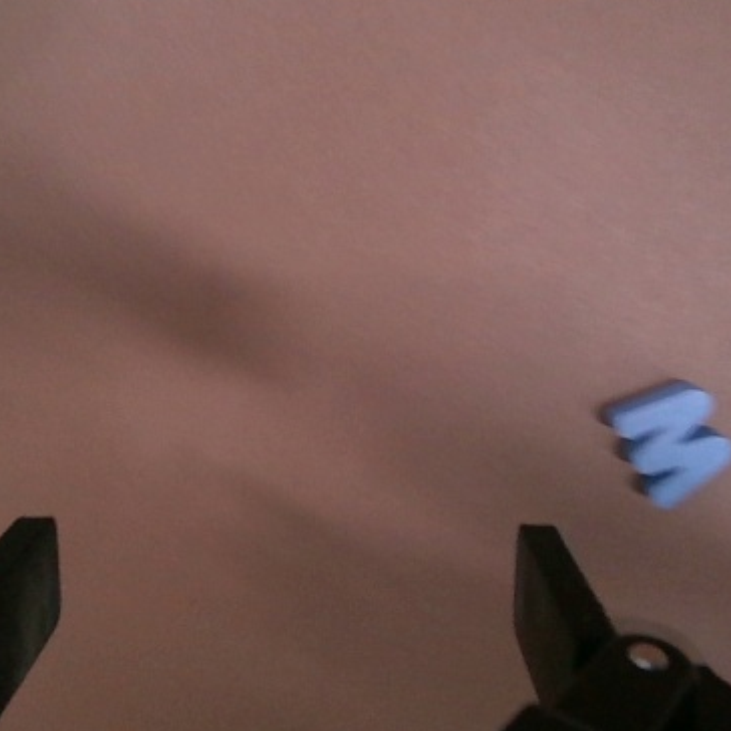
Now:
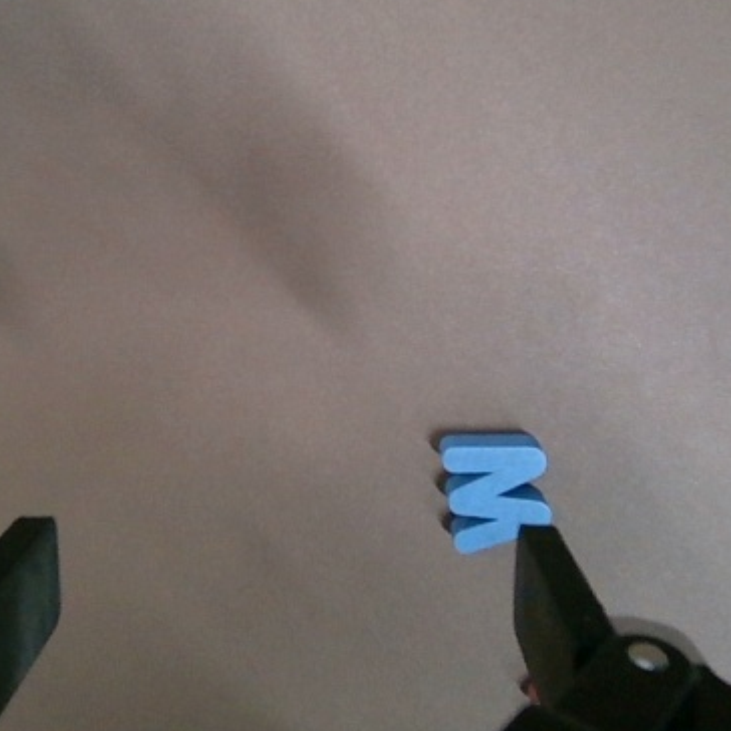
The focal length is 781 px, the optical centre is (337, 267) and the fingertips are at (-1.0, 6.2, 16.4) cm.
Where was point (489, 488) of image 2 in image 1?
[666, 441]
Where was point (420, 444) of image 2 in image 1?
[589, 422]
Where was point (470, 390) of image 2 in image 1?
[616, 360]
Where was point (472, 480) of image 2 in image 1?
[648, 440]
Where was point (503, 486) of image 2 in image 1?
[678, 436]
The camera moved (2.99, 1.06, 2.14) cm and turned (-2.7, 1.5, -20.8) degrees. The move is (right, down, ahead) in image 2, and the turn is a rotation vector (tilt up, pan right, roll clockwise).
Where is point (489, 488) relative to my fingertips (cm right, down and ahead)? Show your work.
In image 1: (666, 441)
Lens distortion: small
Corrected for the turn = (666, 441) rotated by (2.7, -1.5, 20.8) degrees = (564, 501)
Parallax in x = 564 − 489 = 75 px
Pixels from centre = 564 − 337 = 227 px
Depth = (focal length × move right − pixels from centre × move ahead) / parallax = (781 × 2.99 − 227 × 2.14) / 75 = (2335.19 − 485.78) / 75 = 1849.41 / 75 = 24.7 cm
Right of the camera = (x − centre x) × depth / focal length = (489 − 337) × 24.7 / 781 = 4.8 cm
Down from the camera = (y − centre y) × depth / focal length = (488 − 267) × 24.7 / 781 = 7.0 cm
From the fingertips = (right, down, depth) − fingertips = (4.8, 7.0, 24.7) − (-1.0, 6.2, 16.4) = (5.8, 0.8, 8.3) cm
If I closed now, would that point be between the fingertips? no
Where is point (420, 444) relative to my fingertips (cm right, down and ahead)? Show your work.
In image 1: (589, 422)
Lens distortion: small
Corrected for the turn = (589, 422) rotated by (2.7, -1.5, 20.8) degrees = (501, 458)
Parallax in x = 501 − 420 = 81 px
Pixels from centre = 501 − 337 = 164 px
Depth = (focal length × move right − pixels from centre × move ahead) / parallax = (781 × 2.99 − 164 × 2.14) / 81 = (2335.19 − 350.96) / 81 = 1984.23 / 81 = 24.5 cm
Right of the camera = (x − centre x) × depth / focal length = (420 − 337) × 24.5 / 781 = 2.6 cm
Down from the camera = (y − centre y) × depth / focal length = (444 − 267) × 24.5 / 781 = 5.6 cm
From the fingertips = (right, down, depth) − fingertips = (2.6, 5.6, 24.5) − (-1.0, 6.2, 16.4) = (3.6, -0.6, 8.1) cm
If I closed now, would that point be between the fingertips? no
